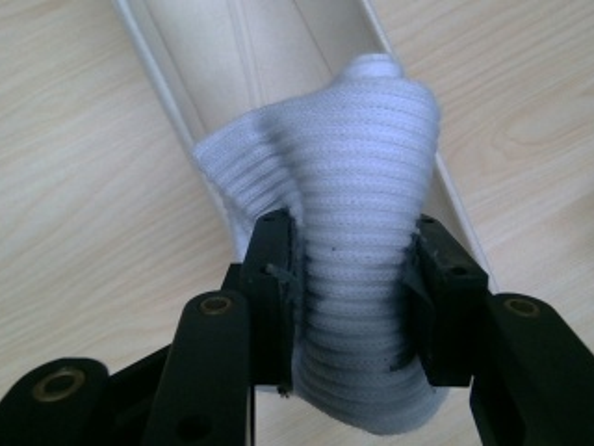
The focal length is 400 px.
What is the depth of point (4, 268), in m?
0.270
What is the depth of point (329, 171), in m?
0.094
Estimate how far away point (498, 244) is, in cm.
30.1
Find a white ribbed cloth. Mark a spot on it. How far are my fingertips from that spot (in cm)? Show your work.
Where the fingertips would meet: pixel (344, 250), depth ≈ 11.4 cm
White ribbed cloth: pixel (325, 155), depth ≈ 9.5 cm
Forward = object depth - fingertip depth = 9.5 - 11.4 = -1.9 cm
Right of the fingertips ≈ -0.6 cm
Down from the fingertips ≈ -2.3 cm
Distance = √(forward² + right² + down²) = √((-1.9)² + (-0.6)² + (-2.3)²) = 3.0 cm
